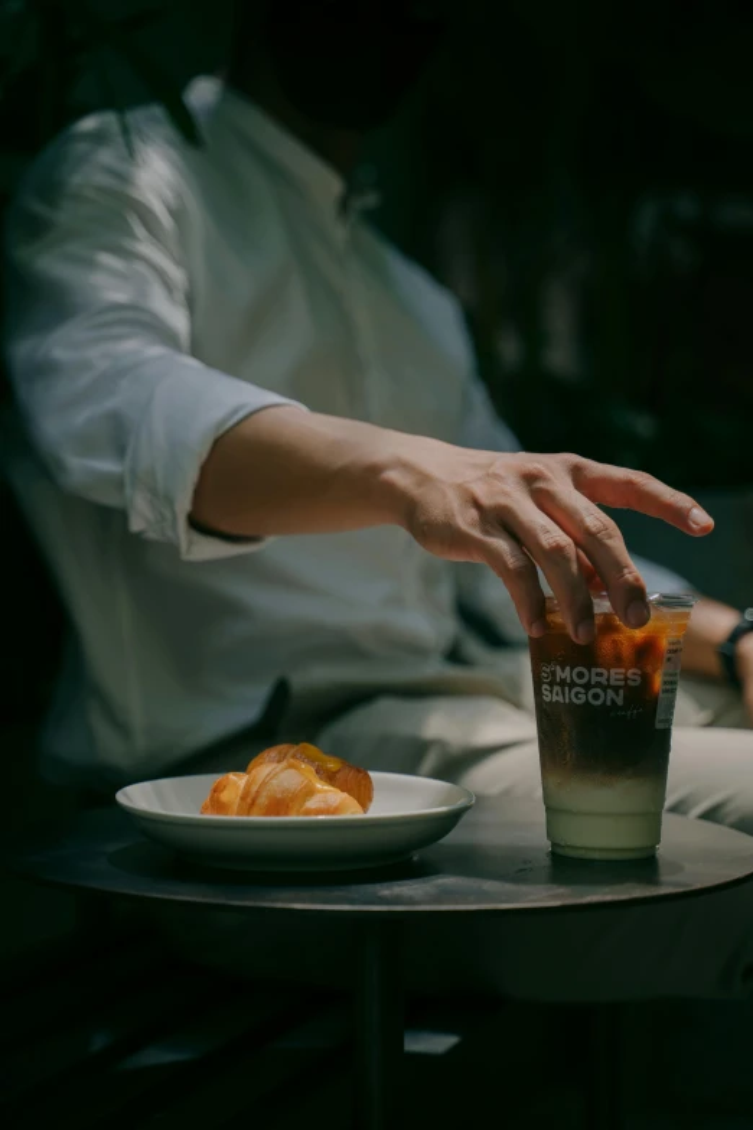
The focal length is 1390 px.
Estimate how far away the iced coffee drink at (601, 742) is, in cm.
89.8
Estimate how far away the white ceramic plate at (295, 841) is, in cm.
85.4
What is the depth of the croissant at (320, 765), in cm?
94.4
